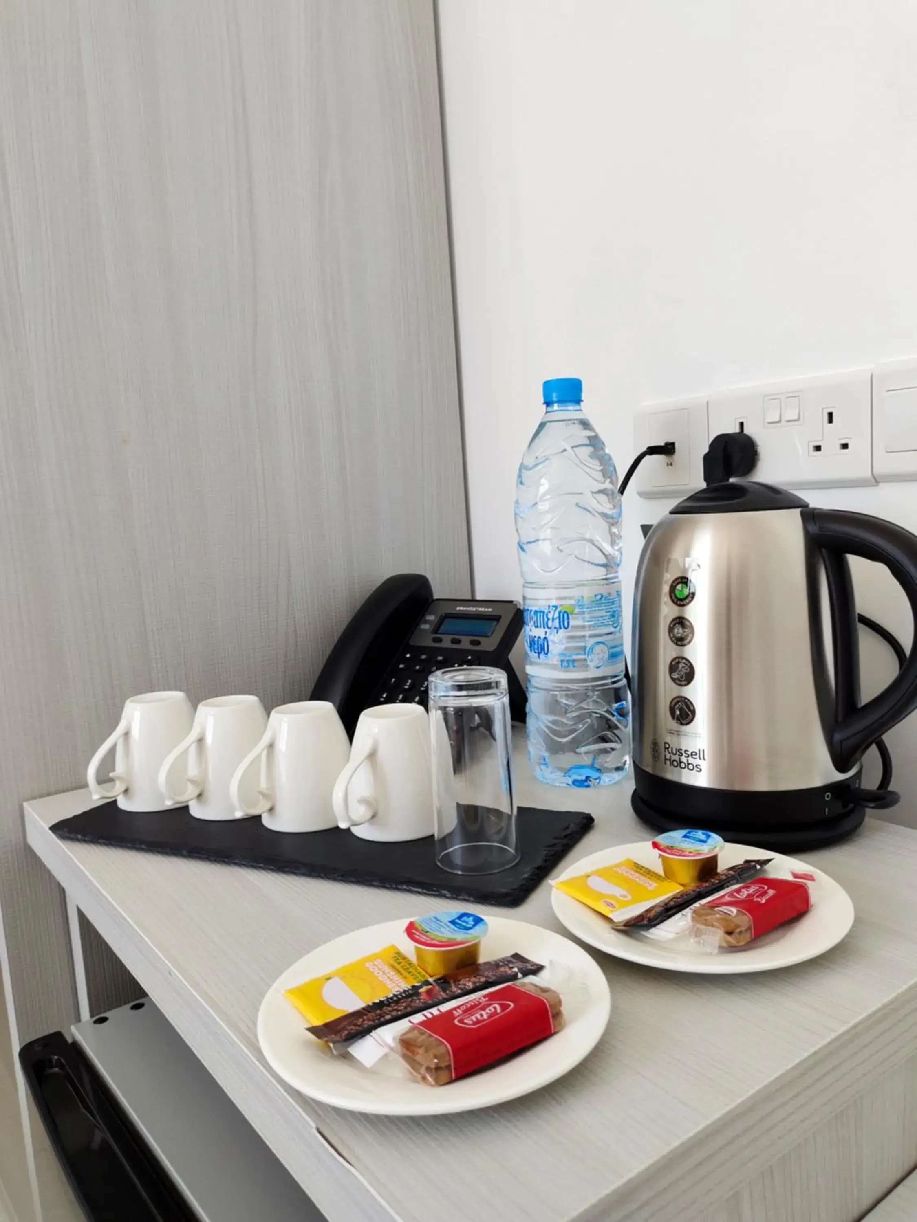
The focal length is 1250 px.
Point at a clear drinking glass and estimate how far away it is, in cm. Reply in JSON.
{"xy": [472, 769], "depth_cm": 81.4}
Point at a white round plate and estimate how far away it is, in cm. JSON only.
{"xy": [415, 1095], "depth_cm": 55.8}
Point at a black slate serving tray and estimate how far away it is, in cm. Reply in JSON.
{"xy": [334, 849], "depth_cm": 83.1}
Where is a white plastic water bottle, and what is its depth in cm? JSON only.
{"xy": [571, 598], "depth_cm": 93.0}
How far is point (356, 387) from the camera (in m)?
1.176
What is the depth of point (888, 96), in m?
0.841
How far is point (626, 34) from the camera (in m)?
1.010
